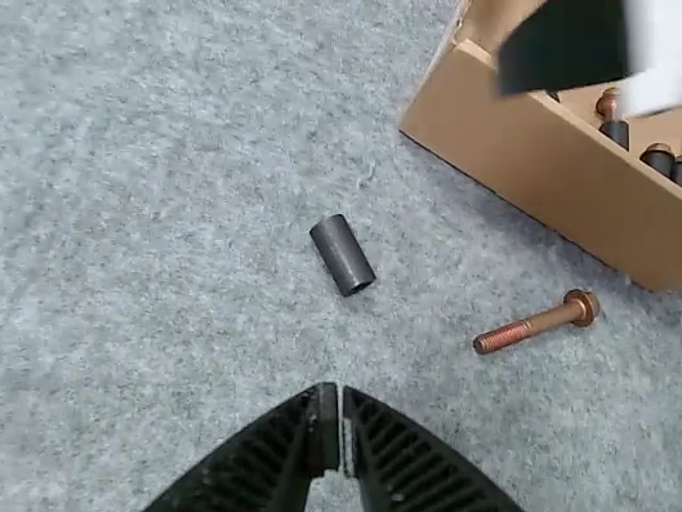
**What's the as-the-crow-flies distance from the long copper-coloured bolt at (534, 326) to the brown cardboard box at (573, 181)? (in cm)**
about 7.1 cm

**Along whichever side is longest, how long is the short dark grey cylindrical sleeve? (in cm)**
about 3.6 cm

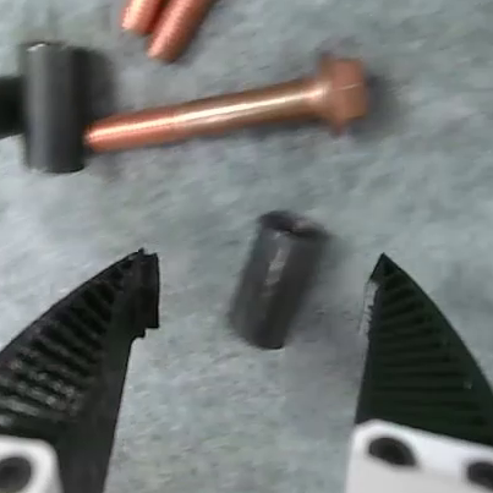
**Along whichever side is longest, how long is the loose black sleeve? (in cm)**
about 3.6 cm

